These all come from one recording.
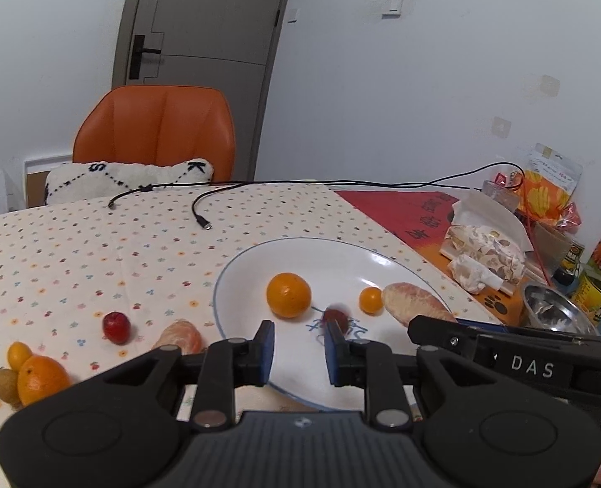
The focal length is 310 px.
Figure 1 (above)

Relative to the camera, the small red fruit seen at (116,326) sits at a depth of 0.201 m.
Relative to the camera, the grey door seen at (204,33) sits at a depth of 1.310 m.
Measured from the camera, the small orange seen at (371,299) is 0.284 m away.
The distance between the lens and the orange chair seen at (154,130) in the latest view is 0.789 m.
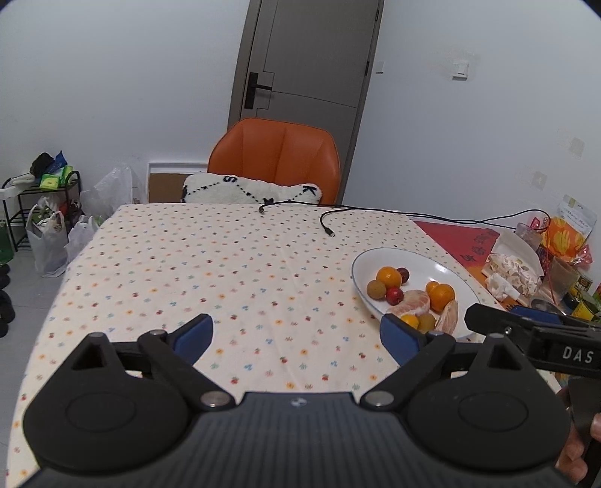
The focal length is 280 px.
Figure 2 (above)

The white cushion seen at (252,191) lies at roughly 0.925 m from the camera.
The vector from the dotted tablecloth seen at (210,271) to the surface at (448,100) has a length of 1.298 m.
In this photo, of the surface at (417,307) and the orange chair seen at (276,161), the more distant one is the orange chair seen at (276,161).
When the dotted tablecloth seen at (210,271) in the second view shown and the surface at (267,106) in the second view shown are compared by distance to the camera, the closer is the dotted tablecloth seen at (210,271) in the second view shown.
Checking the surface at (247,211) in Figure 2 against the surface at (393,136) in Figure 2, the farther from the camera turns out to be the surface at (393,136) in Figure 2.
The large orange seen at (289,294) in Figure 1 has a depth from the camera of 0.251 m.
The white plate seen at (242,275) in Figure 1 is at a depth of 0.266 m.
